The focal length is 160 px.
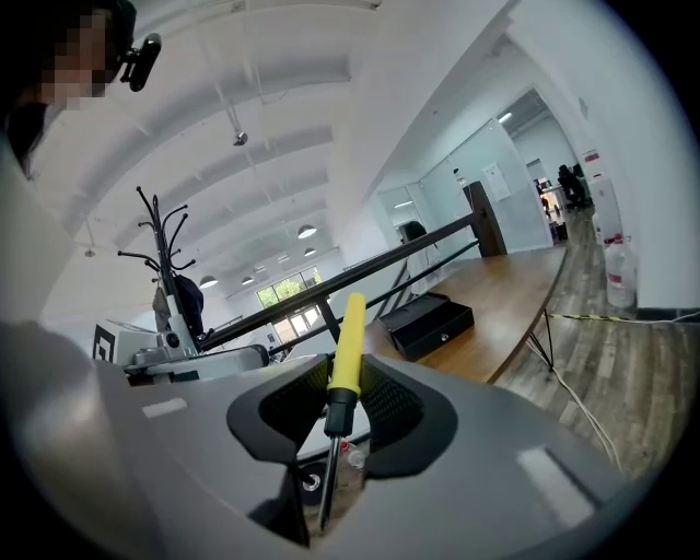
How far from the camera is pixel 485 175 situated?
220.5cm

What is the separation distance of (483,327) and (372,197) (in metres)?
3.751

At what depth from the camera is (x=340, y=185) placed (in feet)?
12.748

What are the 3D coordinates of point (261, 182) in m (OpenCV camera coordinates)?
(-1.964, -2.147, 3.216)

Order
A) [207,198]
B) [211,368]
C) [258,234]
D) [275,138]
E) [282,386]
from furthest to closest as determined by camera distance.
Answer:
[258,234] → [207,198] → [275,138] → [211,368] → [282,386]

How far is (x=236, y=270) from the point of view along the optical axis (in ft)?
16.025

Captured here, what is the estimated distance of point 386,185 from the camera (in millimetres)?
3683

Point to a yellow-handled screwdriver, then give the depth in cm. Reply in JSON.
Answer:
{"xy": [345, 362], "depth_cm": 10.3}

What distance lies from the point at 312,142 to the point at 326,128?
16.31 inches

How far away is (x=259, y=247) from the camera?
16.009 feet

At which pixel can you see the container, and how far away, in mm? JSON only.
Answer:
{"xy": [426, 321], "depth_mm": 517}

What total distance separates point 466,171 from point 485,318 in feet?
11.656

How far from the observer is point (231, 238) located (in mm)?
4381

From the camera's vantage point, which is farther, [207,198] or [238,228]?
[238,228]

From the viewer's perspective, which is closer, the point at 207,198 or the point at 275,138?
the point at 275,138

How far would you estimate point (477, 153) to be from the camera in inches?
82.55

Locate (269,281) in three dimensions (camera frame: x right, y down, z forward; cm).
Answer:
(-257.1, 16.9, 510.2)

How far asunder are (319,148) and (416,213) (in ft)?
9.246

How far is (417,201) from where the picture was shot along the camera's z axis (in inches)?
153.67
